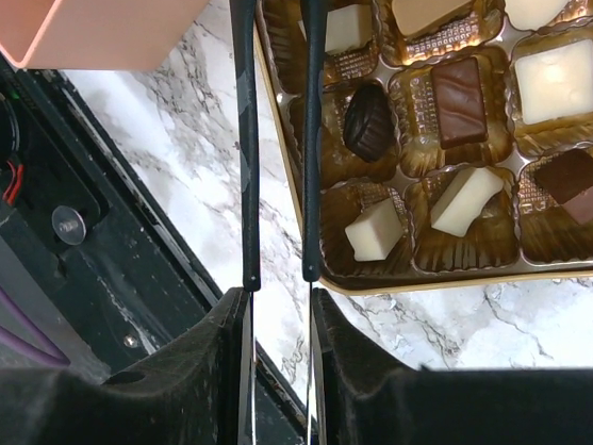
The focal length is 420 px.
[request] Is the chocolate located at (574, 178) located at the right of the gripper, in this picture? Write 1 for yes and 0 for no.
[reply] 1
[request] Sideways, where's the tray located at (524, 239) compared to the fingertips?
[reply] right: 10.3 cm
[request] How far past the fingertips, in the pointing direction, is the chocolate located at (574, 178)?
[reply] roughly 4.7 cm
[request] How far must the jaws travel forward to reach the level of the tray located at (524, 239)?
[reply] roughly 3.4 cm
